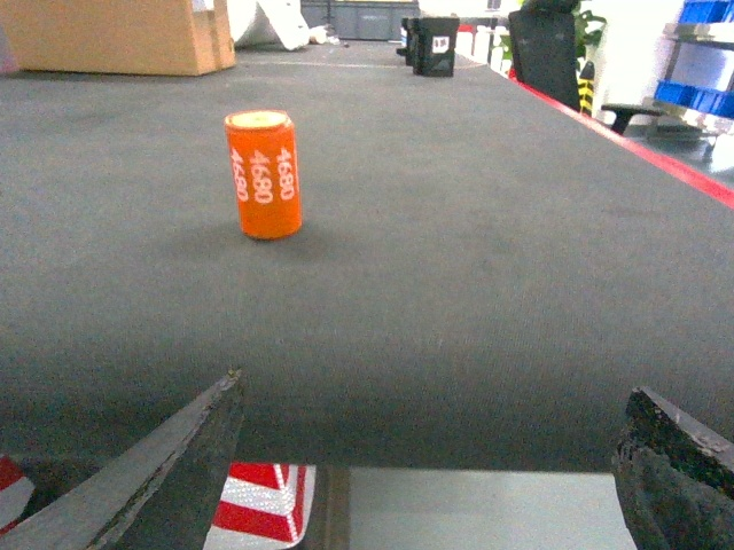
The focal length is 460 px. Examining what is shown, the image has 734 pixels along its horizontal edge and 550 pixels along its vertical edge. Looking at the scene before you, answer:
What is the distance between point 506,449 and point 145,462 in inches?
8.23

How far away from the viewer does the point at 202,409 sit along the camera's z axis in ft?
0.279

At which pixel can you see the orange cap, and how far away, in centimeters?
(262, 172), 30.3 centimeters

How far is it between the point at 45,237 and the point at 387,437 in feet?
0.932

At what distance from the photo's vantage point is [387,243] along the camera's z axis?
0.333 metres

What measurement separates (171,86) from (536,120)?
732 millimetres

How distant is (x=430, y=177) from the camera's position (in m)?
0.471

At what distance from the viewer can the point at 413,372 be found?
0.236 meters

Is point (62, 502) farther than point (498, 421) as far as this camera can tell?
No

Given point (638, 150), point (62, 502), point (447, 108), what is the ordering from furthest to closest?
point (447, 108) → point (638, 150) → point (62, 502)

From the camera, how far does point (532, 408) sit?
0.235m

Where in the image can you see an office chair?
[545, 50]

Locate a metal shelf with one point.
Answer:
(697, 36)

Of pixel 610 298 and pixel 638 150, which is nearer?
pixel 610 298

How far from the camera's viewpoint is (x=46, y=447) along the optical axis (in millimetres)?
242

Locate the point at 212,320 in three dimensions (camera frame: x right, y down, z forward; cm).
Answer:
(-8.9, 1.9, 25.3)

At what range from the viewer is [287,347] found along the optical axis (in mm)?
240

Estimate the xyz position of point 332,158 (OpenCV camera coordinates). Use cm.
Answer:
(-4.9, -14.4, 52.4)

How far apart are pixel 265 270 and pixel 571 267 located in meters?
0.202

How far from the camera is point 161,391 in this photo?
230 mm
